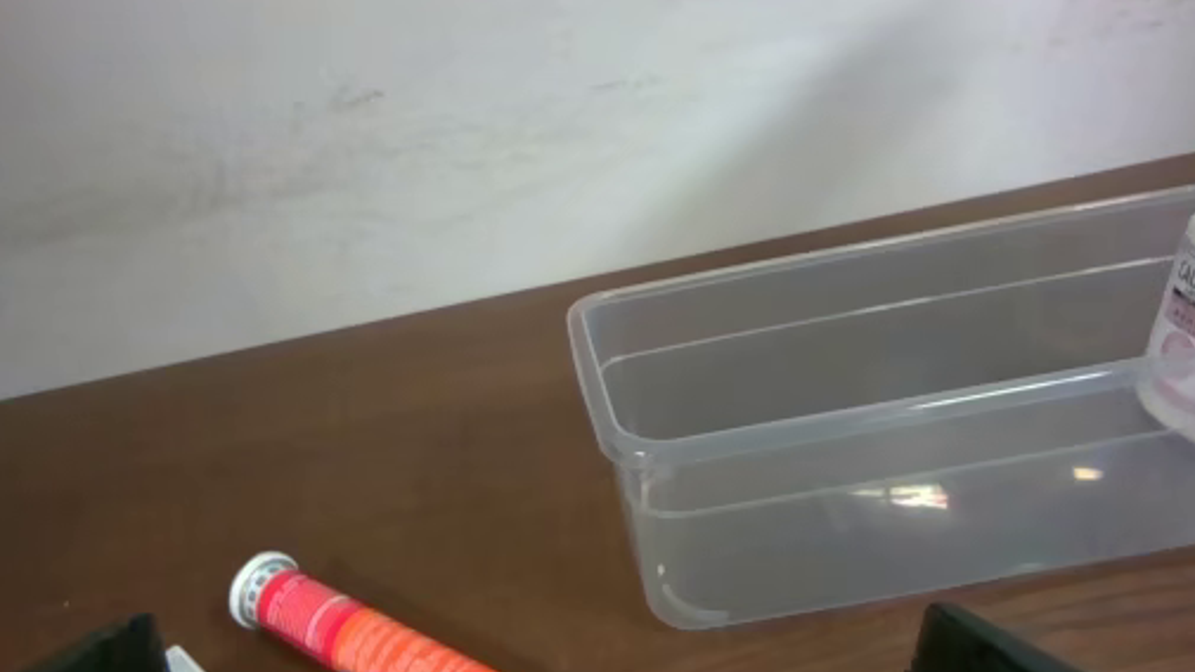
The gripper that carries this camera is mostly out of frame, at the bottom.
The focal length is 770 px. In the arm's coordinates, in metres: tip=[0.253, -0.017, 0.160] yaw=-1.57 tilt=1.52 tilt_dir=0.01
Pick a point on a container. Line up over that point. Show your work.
Container: at (883, 438)
Spot straight below the gripper: below the image
Gap right in the image ≈ 0.100 m
Gap up in the image ≈ 0.146 m
Image right, in the arm's axes = (cos(yaw), sin(yaw)) = (cos(-1.57), sin(-1.57)) = (0.001, -1.000)
Image up, in the arm's axes = (-sin(yaw), cos(yaw)) = (1.000, 0.001)
Move = gap right × image right + gap up × image up = 0.100 × (0.001, -1.000) + 0.146 × (1.000, 0.001) = (0.146, -0.100) m
Target = tip + move = (0.253, -0.017) + (0.146, -0.100) = (0.399, -0.117) m
Length of the move = √(0.146² + (-0.100)²) = 0.177 m
Already lined up (within 0.02 m)? 0.177 ≥ 0.02, so no
